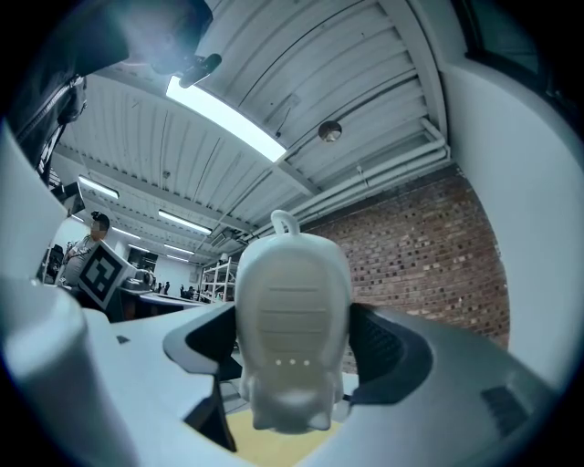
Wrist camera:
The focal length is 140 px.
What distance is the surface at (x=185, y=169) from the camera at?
1.62 meters
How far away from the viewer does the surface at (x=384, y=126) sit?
1.07 meters
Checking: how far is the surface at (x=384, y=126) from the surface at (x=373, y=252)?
1.39 meters
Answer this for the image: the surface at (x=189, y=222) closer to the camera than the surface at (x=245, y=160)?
No
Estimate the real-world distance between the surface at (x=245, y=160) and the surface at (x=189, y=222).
1.83 meters
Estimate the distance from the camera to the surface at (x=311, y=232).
2.21 meters
